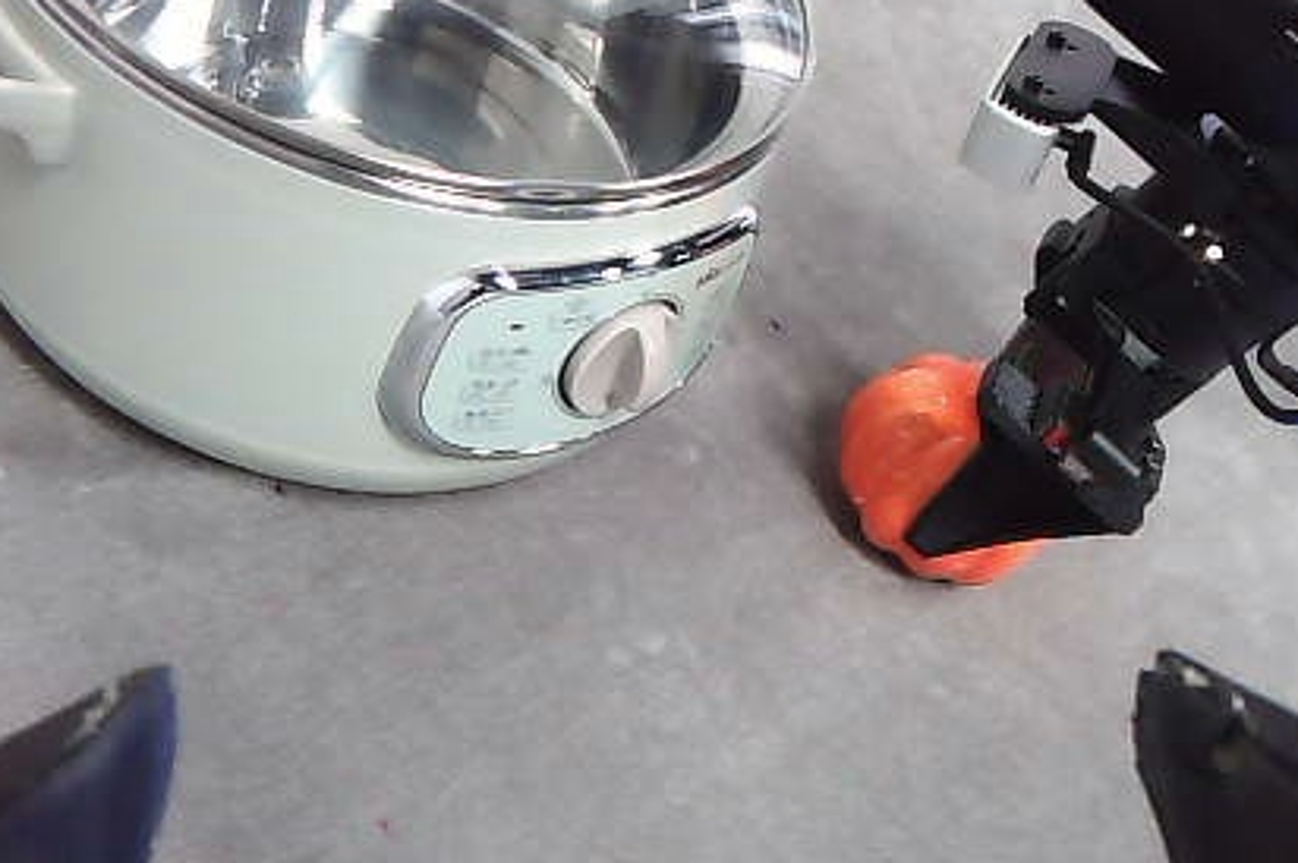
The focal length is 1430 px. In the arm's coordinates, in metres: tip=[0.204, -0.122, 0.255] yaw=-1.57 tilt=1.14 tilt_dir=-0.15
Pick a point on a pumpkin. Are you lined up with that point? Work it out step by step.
Pumpkin: at (912, 455)
Where the gripper would land if lowered vertically: below the picture
Gap right in the picture: about 0.156 m
Gap up in the picture: about 0.250 m
Picture right, in the arm's axes = (cos(yaw), sin(yaw)) = (cos(-1.57), sin(-1.57)) = (0.001, -1.000)
Picture up, in the arm's axes = (-sin(yaw), cos(yaw)) = (1.000, 0.001)
Move = gap right * picture right + gap up * picture up = 0.156 * (0.001, -1.000) + 0.250 * (1.000, 0.001) = (0.250, -0.156) m
Goal = tip + move = (0.204, -0.122) + (0.250, -0.156) = (0.454, -0.278) m
Length of the move = sqrt(0.250^2 + (-0.156)^2) = 0.295 m
Lined up (within 0.02 m)? 0.295 >= 0.02, so no
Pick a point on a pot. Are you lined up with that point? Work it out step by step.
Pot: at (165, 256)
Where the gripper would land if lowered vertically: below the picture
Gap right in the picture: about -0.081 m
Gap up in the picture: about 0.208 m
Picture right, in the arm's axes = (cos(yaw), sin(yaw)) = (cos(-1.57), sin(-1.57)) = (0.001, -1.000)
Picture up, in the arm's axes = (-sin(yaw), cos(yaw)) = (1.000, 0.001)
Move = gap right * picture right + gap up * picture up = -0.081 * (0.001, -1.000) + 0.208 * (1.000, 0.001) = (0.208, 0.081) m
Goal = tip + move = (0.204, -0.122) + (0.208, 0.081) = (0.412, -0.041) m
Length of the move = sqrt(0.208^2 + 0.081^2) = 0.223 m
Lined up (within 0.02 m)? 0.223 >= 0.02, so no
